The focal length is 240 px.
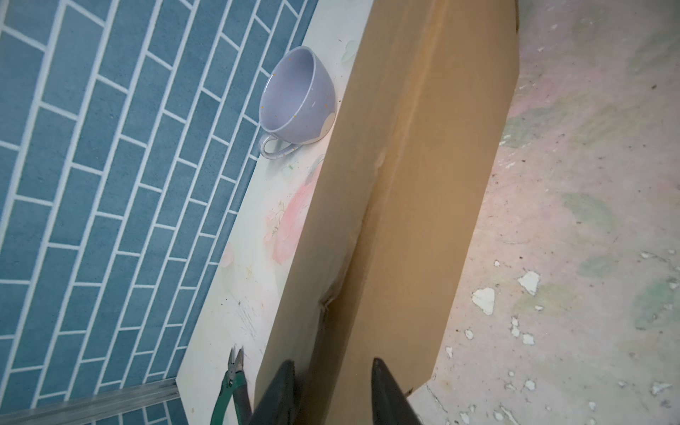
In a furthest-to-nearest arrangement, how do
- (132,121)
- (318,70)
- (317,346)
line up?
(132,121)
(318,70)
(317,346)

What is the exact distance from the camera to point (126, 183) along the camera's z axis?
0.395 meters

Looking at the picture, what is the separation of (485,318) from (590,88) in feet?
0.636

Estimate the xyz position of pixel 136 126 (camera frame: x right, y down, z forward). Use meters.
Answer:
(-0.312, -0.152, 0.380)

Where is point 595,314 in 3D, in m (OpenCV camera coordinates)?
(0.185, 0.056, 0.167)

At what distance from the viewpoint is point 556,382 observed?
6.76 inches

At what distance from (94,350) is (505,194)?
0.673 metres

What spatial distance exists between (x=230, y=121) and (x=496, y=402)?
1.805ft

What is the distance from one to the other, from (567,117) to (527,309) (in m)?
0.152

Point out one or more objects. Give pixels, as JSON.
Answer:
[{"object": "box", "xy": [422, 184]}]

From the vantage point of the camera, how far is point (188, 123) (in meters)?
0.429

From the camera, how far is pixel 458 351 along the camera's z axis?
213mm

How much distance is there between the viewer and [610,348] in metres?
0.159

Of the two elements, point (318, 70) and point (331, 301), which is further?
point (318, 70)

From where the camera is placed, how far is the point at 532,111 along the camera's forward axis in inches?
8.37

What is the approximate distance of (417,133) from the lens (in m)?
0.102

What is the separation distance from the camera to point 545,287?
0.608 ft

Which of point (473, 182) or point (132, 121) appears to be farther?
point (132, 121)
